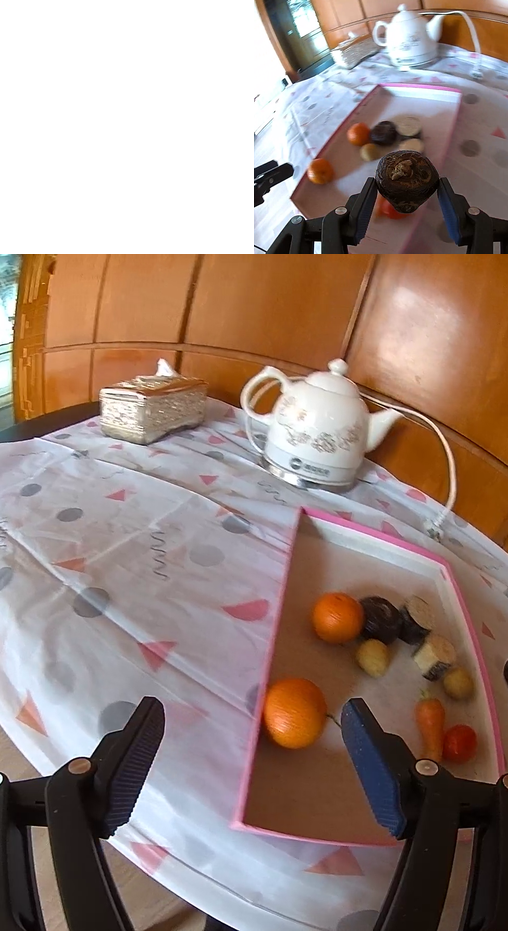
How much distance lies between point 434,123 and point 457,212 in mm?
197

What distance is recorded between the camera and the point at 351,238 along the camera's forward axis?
60 mm

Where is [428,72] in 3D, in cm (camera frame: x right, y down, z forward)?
(11.1, -13.6, 34.9)

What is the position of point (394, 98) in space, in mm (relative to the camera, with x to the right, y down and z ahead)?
(28, -61, 330)

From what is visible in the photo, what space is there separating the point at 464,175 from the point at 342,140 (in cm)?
21.3

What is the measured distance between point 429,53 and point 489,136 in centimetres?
29.4

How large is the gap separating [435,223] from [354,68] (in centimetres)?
55.5

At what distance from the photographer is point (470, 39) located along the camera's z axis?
13.61 inches

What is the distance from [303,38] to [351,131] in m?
4.219

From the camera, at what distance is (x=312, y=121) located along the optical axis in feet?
1.289

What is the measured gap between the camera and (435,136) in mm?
229

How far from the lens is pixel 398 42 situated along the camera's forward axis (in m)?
0.373

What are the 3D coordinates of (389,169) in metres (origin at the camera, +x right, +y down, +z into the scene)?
(0.006, 0.031, 0.109)

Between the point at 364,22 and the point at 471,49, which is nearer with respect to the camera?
the point at 471,49

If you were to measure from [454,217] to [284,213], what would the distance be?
0.318 metres

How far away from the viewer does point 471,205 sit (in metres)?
0.144

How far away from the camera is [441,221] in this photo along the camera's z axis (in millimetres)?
145

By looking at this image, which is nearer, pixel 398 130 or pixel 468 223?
pixel 468 223

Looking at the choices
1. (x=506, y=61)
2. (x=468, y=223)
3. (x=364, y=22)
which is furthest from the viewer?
(x=364, y=22)

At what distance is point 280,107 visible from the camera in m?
0.548

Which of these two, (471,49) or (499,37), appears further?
(471,49)

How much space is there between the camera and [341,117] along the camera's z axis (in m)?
0.358

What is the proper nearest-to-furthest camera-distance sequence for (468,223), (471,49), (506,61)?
(468,223)
(506,61)
(471,49)
